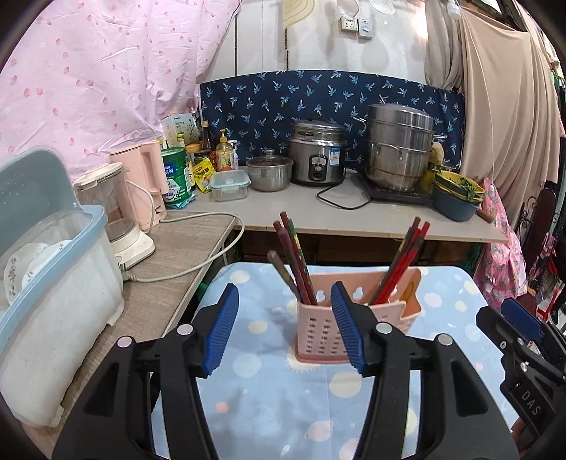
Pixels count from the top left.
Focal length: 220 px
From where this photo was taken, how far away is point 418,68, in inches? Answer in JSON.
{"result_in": 31.7}

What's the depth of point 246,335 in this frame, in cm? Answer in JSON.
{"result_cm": 35.2}

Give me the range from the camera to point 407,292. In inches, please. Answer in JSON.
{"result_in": 11.7}

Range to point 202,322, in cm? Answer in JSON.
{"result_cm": 8.2}

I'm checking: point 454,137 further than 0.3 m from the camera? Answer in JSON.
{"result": true}

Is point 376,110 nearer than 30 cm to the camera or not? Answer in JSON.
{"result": false}

